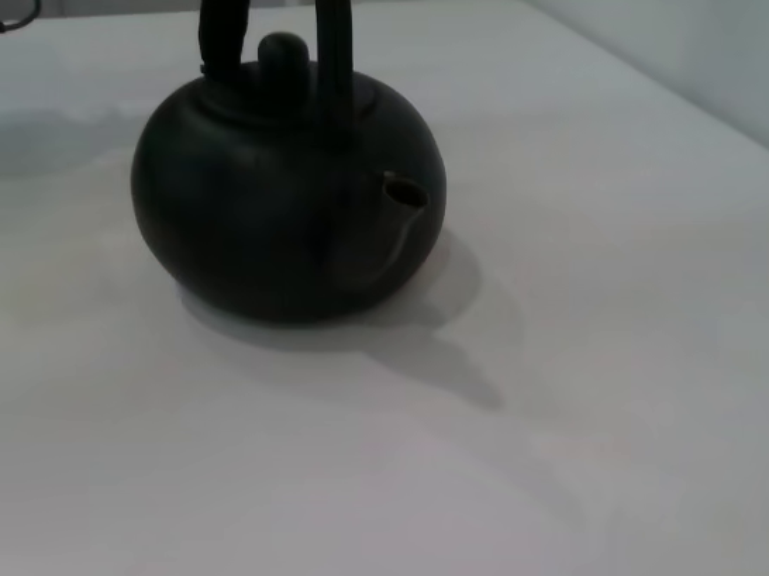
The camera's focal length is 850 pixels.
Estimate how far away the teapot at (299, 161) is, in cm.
34.1
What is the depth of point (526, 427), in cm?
31.3
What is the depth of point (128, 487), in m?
0.280
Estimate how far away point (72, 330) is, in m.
0.348
